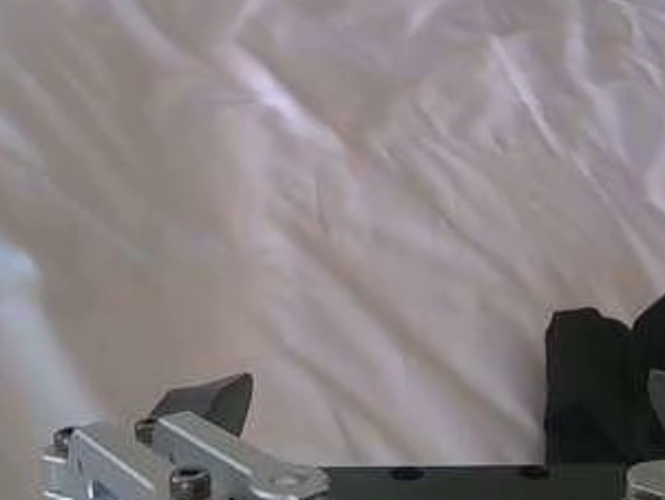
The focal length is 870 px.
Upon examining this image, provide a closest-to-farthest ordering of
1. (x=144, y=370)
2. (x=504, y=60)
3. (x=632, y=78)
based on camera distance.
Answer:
(x=144, y=370) → (x=504, y=60) → (x=632, y=78)

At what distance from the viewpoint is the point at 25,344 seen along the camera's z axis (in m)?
0.290

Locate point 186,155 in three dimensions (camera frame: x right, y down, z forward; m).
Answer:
(-0.077, -0.051, 0.472)

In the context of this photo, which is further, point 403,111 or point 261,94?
point 403,111

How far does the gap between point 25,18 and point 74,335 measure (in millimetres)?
245

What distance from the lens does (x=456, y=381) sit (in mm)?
388

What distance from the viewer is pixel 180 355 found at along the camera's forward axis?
1.106 feet

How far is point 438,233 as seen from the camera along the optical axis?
0.480 m

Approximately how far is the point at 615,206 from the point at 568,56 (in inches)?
14.79

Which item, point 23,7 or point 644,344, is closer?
point 644,344

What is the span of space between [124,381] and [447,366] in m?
0.150

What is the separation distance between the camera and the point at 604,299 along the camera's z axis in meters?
0.483

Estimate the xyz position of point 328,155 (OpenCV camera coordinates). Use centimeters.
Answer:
(-0.2, -5.5, 50.8)

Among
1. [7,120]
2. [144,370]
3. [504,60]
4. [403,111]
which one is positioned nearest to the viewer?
[144,370]

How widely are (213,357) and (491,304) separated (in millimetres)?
161

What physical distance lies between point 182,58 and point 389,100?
0.559ft

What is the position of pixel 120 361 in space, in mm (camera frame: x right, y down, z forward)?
(-73, 38, 313)

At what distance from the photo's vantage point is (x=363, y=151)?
53.2 cm

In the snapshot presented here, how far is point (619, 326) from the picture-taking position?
40.2cm

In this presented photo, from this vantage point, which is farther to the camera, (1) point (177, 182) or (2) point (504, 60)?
(2) point (504, 60)

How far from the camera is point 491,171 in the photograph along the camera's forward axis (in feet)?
1.859

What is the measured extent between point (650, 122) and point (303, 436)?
594 mm

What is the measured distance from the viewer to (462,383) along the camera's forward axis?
38.9cm
